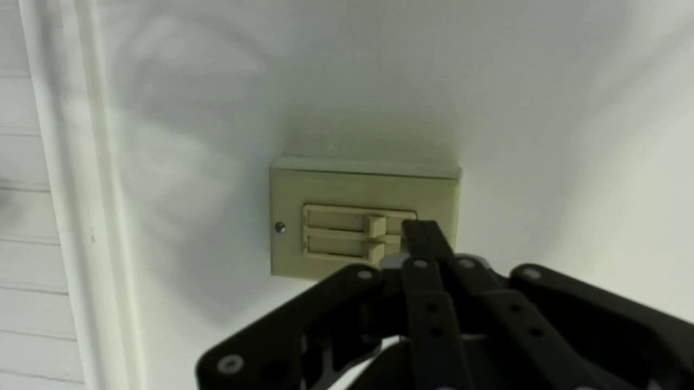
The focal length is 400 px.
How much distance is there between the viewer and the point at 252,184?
0.936 feet

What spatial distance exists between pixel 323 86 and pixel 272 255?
0.373 feet

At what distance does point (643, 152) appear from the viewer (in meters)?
0.24

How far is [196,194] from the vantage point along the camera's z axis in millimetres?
294

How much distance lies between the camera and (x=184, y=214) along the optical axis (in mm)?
301

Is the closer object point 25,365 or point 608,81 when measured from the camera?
point 608,81

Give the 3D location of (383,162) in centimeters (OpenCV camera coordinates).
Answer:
(2.2, -2.2, 25.9)

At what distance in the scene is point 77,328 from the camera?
1.099ft

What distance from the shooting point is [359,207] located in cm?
23.1

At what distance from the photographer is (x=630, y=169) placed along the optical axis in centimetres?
24.2

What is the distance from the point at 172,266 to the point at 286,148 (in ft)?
0.45

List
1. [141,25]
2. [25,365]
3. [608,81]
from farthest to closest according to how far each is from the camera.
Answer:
1. [25,365]
2. [141,25]
3. [608,81]

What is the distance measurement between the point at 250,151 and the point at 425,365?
229 mm

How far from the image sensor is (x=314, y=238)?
0.788 feet

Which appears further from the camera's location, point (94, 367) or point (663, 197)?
point (94, 367)

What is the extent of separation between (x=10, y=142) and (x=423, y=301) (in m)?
0.36

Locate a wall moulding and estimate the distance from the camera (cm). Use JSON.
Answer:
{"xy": [81, 162], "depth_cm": 29.1}

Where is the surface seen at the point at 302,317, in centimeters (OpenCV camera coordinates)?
(-1.2, 3.0, 9.9)

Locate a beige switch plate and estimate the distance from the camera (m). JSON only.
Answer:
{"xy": [314, 186], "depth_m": 0.234}
